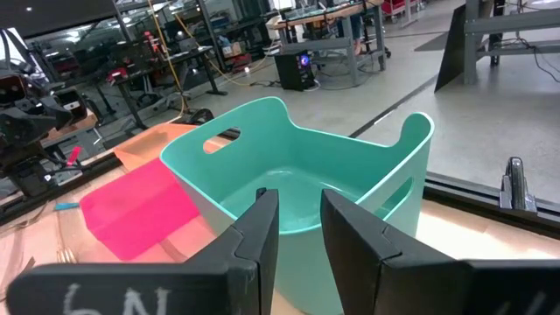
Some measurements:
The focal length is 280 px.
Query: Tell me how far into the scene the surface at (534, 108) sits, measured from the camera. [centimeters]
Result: 185.6
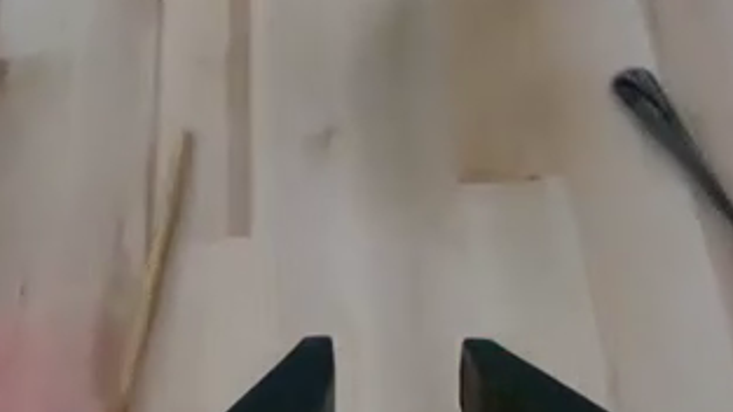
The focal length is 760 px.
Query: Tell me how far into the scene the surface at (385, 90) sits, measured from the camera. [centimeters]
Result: 34.1
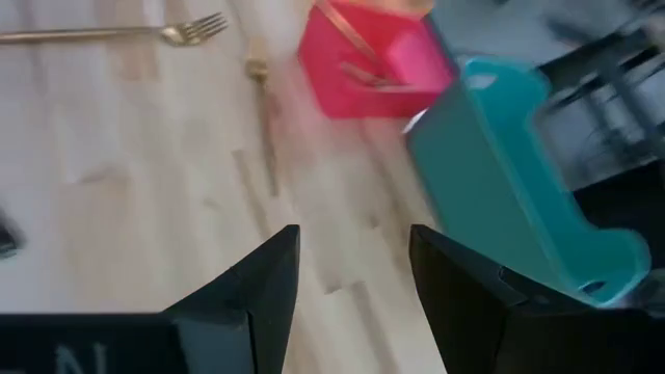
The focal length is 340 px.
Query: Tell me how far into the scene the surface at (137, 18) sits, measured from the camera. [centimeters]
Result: 33.2
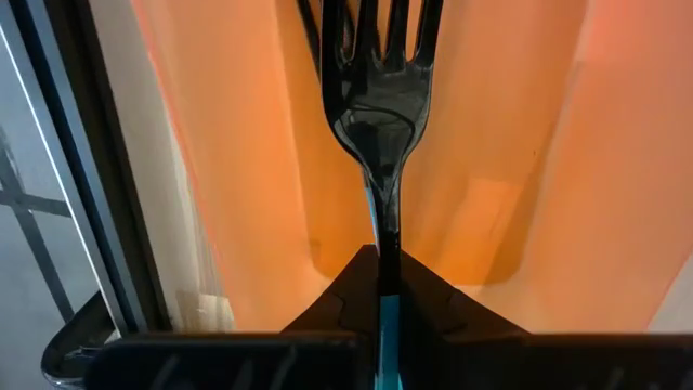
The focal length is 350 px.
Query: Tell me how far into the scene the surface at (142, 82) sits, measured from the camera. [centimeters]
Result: 14.7
